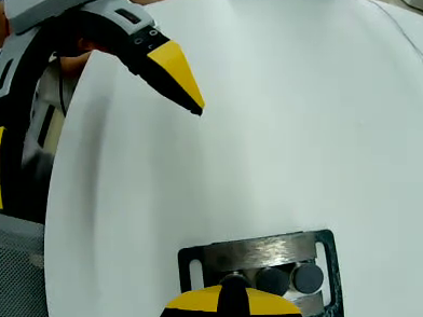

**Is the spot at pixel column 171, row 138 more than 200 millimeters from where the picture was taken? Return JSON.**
{"result": true}

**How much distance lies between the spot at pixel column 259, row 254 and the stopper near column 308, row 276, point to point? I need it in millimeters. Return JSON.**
{"result_mm": 38}

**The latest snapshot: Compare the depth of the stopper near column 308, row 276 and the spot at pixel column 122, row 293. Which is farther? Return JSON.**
{"result": "spot at pixel column 122, row 293"}

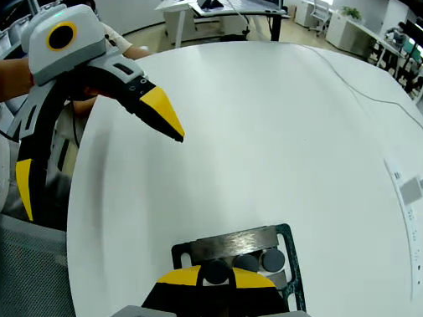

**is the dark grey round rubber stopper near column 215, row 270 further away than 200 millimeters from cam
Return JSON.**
{"result": false}

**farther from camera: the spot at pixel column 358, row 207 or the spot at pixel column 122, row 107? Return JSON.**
{"result": "spot at pixel column 122, row 107"}

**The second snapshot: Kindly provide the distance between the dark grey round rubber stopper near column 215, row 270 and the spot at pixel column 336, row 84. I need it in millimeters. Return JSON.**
{"result_mm": 471}

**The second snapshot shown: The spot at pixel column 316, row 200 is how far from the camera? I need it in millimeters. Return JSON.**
{"result_mm": 200}

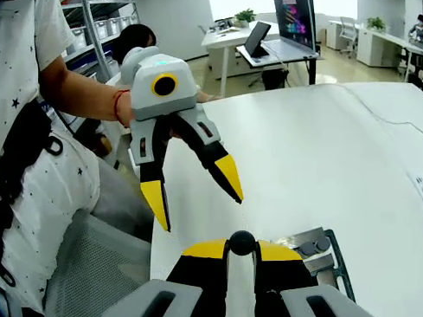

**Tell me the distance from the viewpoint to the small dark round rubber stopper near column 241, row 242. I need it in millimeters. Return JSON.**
{"result_mm": 117}

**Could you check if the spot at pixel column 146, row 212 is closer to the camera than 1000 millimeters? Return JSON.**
{"result": true}

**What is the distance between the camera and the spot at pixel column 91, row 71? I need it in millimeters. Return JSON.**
{"result_mm": 1694}

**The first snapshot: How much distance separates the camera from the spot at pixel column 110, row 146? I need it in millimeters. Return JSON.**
{"result_mm": 258}

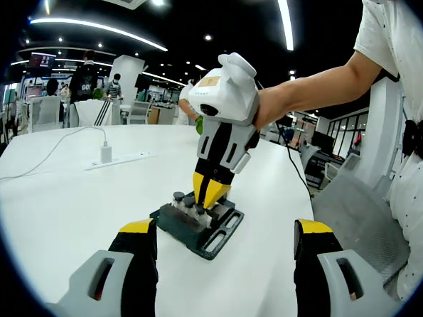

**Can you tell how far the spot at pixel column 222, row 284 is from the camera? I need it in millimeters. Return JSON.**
{"result_mm": 152}

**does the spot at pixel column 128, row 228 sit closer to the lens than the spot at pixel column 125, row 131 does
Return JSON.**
{"result": true}

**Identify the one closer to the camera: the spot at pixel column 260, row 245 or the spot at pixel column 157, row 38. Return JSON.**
{"result": "spot at pixel column 260, row 245"}

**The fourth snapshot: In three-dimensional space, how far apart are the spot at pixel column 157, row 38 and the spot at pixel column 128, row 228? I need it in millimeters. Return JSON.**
{"result_mm": 5024}

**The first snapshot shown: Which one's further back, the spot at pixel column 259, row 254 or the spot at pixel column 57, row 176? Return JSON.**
{"result": "spot at pixel column 57, row 176"}

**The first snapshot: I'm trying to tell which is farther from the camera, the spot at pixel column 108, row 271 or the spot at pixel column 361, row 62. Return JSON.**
{"result": "spot at pixel column 361, row 62"}

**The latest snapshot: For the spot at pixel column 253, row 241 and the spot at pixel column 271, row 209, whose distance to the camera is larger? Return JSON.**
{"result": "spot at pixel column 271, row 209"}

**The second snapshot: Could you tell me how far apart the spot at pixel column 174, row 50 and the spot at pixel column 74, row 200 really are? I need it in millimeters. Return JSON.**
{"result_mm": 453}

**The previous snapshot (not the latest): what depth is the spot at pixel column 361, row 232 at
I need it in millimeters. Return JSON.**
{"result_mm": 215}

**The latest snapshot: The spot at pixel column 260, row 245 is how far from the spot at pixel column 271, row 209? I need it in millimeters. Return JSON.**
{"result_mm": 151}

